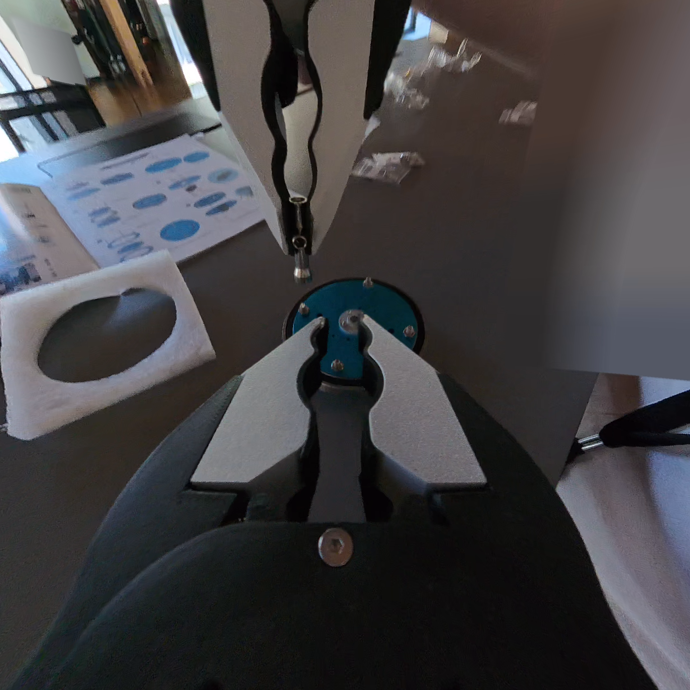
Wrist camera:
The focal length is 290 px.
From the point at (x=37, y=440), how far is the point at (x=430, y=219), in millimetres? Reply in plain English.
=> Taking depth into account, the point at (x=37, y=440) and the point at (x=430, y=219) are 356 mm apart.
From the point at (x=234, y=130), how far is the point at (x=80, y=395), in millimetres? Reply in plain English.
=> Taking depth into account, the point at (x=234, y=130) and the point at (x=80, y=395) are 178 mm apart.
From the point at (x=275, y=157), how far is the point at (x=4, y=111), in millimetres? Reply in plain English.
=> Taking depth into account, the point at (x=275, y=157) and the point at (x=4, y=111) are 2273 mm apart.
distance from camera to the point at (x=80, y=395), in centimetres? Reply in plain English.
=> Along the camera's viewing axis, the point at (x=80, y=395) is 17.9 cm out.
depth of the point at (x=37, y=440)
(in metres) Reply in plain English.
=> The depth of the point at (x=37, y=440) is 0.178 m.
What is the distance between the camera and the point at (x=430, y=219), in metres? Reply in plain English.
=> The z-distance from the camera to the point at (x=430, y=219) is 0.299 m.
